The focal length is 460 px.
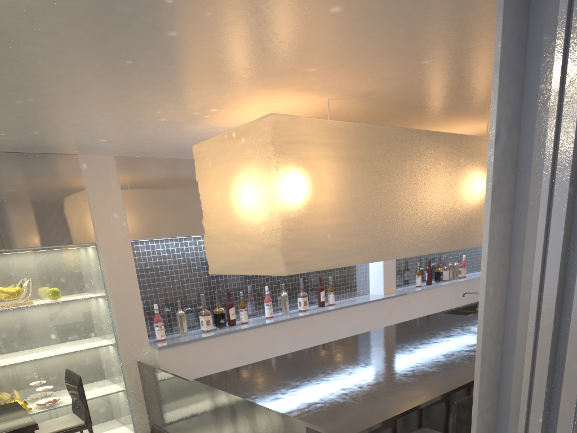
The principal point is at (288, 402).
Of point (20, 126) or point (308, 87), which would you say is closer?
point (308, 87)

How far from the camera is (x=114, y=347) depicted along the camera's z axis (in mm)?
2100

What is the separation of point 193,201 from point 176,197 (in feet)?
0.29

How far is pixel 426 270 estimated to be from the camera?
3641 mm

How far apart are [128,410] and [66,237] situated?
31.2 inches

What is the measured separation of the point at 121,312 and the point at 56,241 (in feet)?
1.24

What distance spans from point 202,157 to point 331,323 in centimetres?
145

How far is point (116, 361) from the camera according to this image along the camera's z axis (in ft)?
6.96

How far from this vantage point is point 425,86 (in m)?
1.32

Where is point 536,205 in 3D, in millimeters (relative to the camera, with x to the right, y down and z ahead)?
(371, -295, 694)

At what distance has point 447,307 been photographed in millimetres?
3568

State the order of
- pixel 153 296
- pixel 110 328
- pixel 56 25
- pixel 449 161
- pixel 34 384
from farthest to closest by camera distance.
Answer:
pixel 153 296 > pixel 110 328 > pixel 34 384 > pixel 449 161 > pixel 56 25

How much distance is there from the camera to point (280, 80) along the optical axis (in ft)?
3.84

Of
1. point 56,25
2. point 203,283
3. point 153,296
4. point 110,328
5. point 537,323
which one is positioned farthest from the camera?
point 203,283

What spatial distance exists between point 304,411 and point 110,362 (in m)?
1.15

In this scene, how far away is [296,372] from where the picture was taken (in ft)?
5.73

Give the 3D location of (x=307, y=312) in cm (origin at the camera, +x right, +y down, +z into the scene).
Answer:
(12, -53, 274)

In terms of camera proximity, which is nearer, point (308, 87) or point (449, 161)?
point (308, 87)

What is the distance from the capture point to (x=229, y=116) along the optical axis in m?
1.47

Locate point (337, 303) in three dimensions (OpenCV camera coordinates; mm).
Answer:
(317, -650, 3016)

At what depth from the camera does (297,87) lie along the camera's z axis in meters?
1.23

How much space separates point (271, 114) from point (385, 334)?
1.23 metres

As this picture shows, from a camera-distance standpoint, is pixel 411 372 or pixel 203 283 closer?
pixel 411 372
